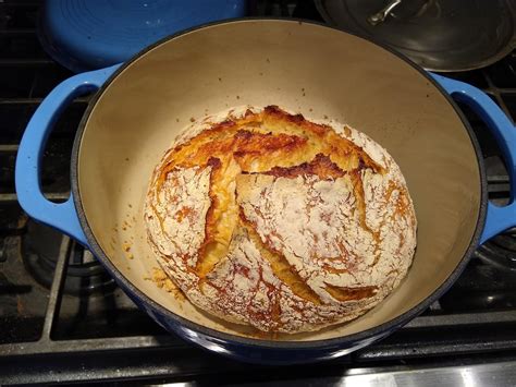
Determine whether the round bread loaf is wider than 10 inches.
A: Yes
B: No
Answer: B
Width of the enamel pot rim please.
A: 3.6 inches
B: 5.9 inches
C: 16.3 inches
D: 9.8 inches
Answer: D
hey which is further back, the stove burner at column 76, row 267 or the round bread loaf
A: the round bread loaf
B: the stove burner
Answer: B
